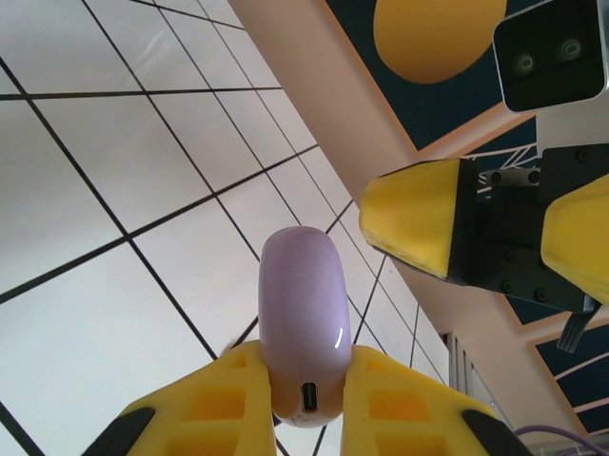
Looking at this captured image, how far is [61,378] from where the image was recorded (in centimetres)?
16.9

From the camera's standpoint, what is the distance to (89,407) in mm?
173

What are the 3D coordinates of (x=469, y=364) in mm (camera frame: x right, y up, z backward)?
(303, -244, -678)

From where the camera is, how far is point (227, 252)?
0.299 meters

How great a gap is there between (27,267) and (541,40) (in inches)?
10.14

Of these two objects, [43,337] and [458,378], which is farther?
[458,378]

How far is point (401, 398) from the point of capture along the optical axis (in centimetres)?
7.0

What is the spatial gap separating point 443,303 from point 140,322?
0.581 m

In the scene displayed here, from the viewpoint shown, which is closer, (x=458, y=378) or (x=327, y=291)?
(x=327, y=291)

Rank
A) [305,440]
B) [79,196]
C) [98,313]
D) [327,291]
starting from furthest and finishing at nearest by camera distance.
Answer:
[305,440] > [79,196] > [98,313] > [327,291]

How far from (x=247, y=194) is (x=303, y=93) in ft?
1.103

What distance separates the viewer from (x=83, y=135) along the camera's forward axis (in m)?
0.239

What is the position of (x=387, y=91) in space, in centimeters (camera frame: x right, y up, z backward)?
(13.4, 21.8, -59.0)

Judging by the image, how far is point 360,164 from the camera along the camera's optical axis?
638 mm

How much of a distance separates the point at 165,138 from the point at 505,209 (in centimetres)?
24.9

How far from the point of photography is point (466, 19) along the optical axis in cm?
52.5

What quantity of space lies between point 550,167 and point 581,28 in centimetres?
5.6

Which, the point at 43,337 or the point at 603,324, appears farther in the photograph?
the point at 603,324

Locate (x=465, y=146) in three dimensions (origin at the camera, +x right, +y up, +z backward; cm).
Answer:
(25.3, 12.9, -58.0)

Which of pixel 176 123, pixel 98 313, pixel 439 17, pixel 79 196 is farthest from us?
pixel 439 17

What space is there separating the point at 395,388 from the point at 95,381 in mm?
166

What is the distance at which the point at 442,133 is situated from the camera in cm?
58.5

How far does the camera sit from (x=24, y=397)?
156mm
